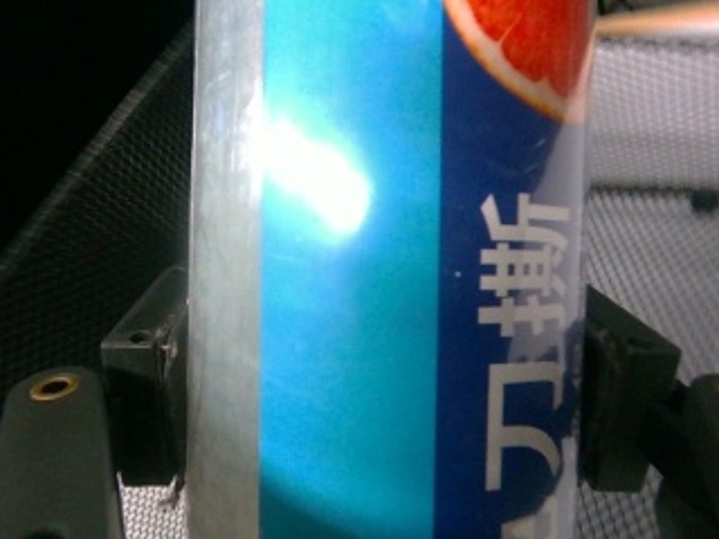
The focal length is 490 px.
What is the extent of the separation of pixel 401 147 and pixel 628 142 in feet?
0.774

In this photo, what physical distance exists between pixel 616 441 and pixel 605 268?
16.8 centimetres

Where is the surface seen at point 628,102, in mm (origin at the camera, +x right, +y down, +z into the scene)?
(136, -86, 262)

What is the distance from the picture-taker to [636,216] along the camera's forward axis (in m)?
0.234

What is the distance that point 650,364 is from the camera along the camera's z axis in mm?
74

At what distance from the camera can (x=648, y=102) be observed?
257mm

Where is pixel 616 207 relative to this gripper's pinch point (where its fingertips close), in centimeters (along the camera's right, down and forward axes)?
(12.1, -3.5, 12.7)

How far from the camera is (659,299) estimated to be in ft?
0.692

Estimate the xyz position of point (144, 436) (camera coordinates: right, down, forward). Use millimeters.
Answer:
(-32, 25, 69)

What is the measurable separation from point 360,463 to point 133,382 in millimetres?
34

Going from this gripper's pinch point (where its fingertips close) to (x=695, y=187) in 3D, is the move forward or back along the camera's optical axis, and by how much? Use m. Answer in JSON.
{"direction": "forward", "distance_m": 0.114}

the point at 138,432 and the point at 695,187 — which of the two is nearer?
the point at 138,432

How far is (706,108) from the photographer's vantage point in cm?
24.4

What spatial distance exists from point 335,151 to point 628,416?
0.060 meters

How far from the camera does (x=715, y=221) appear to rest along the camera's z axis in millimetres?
218

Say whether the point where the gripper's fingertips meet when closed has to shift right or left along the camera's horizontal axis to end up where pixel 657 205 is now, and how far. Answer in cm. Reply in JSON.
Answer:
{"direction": "right", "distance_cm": 13.5}

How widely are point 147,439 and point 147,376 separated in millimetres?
10

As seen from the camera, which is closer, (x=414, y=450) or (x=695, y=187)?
(x=414, y=450)

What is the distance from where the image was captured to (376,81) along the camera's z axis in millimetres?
55

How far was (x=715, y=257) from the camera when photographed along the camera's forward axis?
211 millimetres

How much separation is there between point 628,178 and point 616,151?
0.018 metres

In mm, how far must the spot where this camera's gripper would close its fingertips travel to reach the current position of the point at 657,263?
167

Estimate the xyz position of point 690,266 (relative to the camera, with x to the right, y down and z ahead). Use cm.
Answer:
(13.5, -0.1, 21.3)

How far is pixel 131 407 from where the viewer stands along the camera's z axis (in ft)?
0.220

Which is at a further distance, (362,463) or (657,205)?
(657,205)
